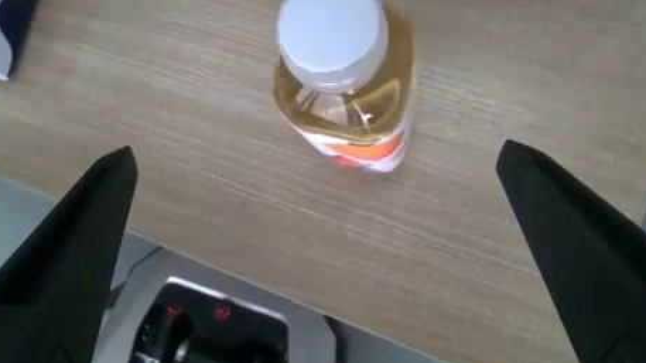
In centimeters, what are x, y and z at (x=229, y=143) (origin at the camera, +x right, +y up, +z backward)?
(-7.1, 2.9, -34.7)

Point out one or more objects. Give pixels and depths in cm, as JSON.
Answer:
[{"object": "white cap", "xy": [344, 72], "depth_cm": 17.5}]

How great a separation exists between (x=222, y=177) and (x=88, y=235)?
0.823ft

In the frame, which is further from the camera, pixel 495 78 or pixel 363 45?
pixel 495 78

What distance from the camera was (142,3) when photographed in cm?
37.2

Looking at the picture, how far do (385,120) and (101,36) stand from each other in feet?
0.952

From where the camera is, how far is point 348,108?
0.643 ft

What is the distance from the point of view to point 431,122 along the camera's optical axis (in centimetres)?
33.8

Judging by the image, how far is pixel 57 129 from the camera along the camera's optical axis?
369mm

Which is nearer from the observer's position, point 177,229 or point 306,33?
point 306,33

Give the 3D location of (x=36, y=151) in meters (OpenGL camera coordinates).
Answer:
(-0.243, 0.025, -0.369)

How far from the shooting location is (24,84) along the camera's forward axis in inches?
14.97

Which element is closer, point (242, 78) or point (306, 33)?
point (306, 33)

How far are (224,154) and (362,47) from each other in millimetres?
199

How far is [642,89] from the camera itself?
0.324 metres

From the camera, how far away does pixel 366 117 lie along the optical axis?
200 mm

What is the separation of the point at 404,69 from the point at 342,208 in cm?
15.2

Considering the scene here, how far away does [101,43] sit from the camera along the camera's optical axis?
37.3cm
